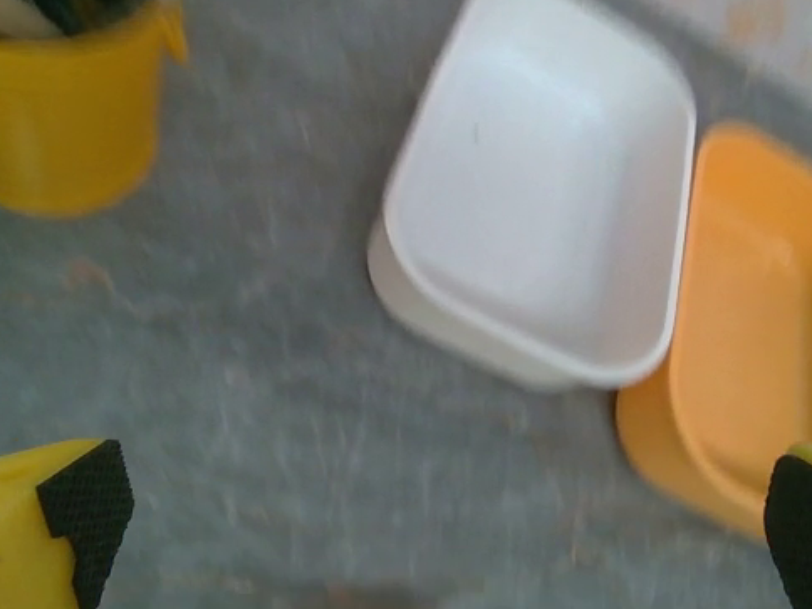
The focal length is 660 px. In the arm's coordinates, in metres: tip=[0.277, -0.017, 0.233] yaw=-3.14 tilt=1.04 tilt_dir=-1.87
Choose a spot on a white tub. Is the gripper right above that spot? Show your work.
White tub: pixel (541, 176)
Going straight down, the gripper lands at: (216, 555)
Gap right in the picture ≈ 0.168 m
Gap up in the picture ≈ 0.225 m
Picture right, in the arm's axes = (cos(yaw), sin(yaw)) = (cos(-3.14), sin(-3.14)) = (-1.000, -0.002)
Picture up, in the arm's axes = (-sin(yaw), cos(yaw)) = (0.002, -1.000)
Move = gap right × picture right + gap up × picture up = 0.168 × (-1.000, -0.002) + 0.225 × (0.002, -1.000) = (-0.168, -0.225) m
New position = tip + move = (0.277, -0.017) + (-0.168, -0.225) = (0.109, -0.242) m
Length of the move = √((-0.168)² + (-0.225)²) = 0.281 m
Lined up (within 0.02 m)? 0.281 ≥ 0.02, so no
